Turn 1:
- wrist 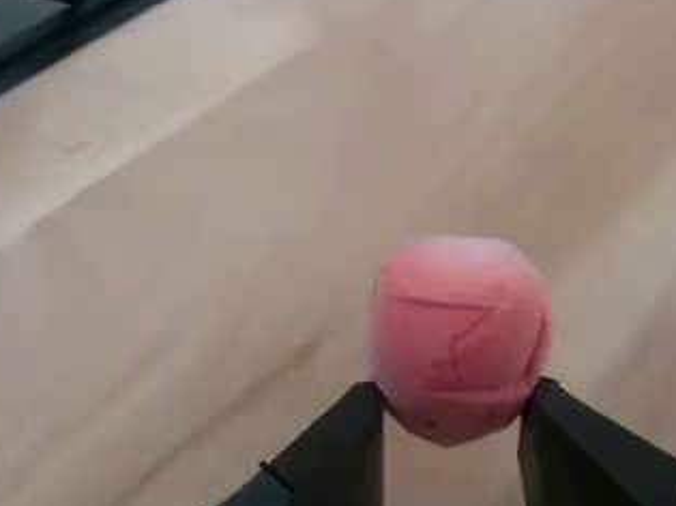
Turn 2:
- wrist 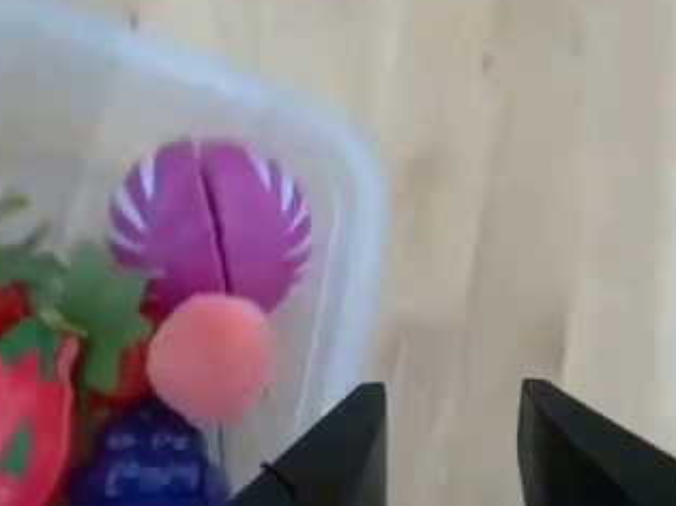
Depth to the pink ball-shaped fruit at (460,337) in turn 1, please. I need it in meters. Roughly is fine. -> 0.09
